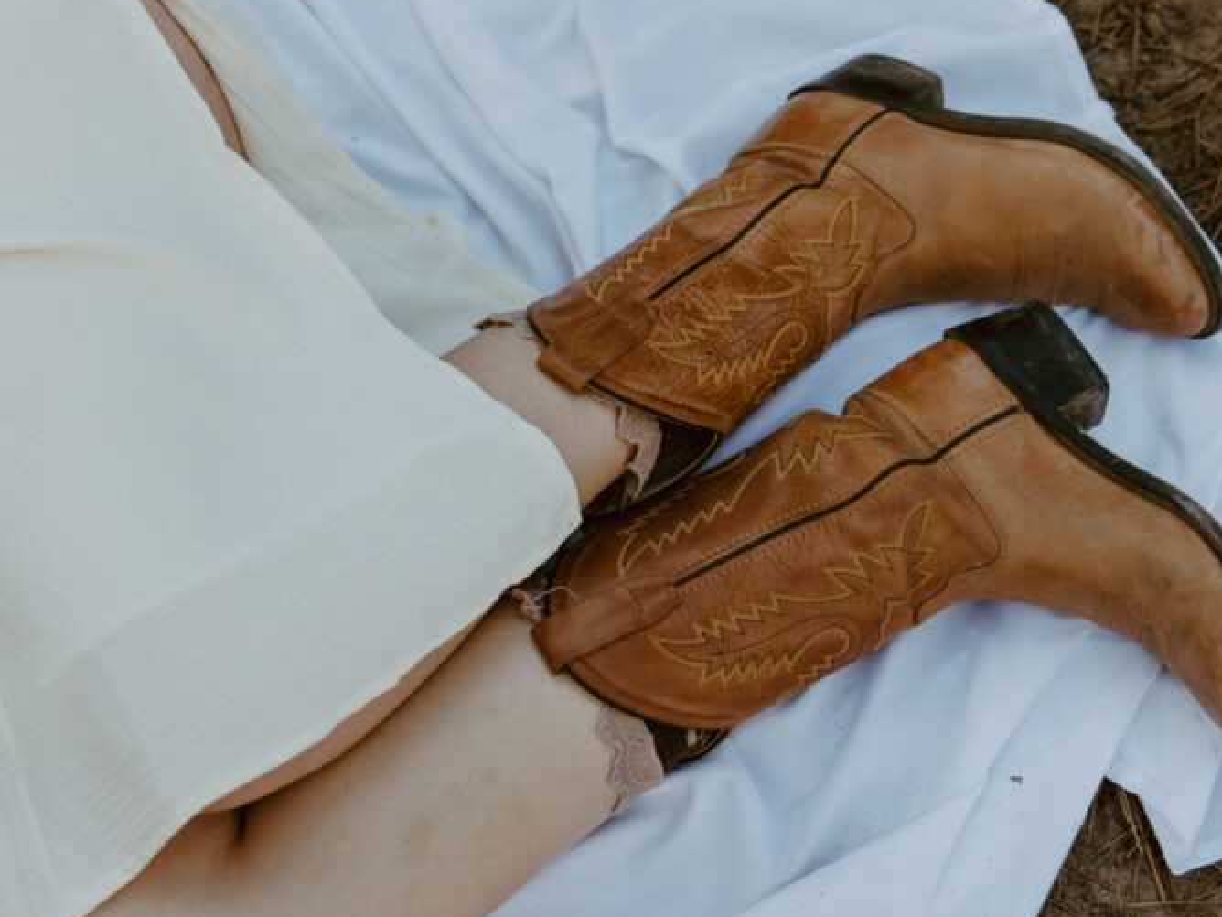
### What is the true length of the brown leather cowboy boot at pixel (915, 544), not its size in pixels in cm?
34

